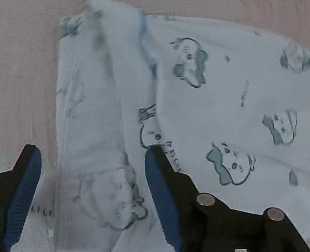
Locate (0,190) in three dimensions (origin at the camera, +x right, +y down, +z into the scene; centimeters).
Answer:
(-5.5, 2.7, 7.9)

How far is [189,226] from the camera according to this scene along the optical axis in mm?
79

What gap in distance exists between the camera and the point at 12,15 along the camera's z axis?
0.148m

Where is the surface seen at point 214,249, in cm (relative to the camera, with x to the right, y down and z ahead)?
(1.9, 3.6, 6.6)

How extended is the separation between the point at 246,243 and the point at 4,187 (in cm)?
8.9

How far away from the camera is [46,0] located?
15.5 cm

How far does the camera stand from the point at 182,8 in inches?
7.46

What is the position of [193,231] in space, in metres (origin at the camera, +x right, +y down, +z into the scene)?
(0.014, 0.035, 0.078)

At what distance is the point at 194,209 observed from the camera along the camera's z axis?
85 millimetres

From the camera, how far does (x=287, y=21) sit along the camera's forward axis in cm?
24.0

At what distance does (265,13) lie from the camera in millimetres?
226

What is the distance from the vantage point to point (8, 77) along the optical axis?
6.02 inches

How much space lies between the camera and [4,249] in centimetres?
6.2
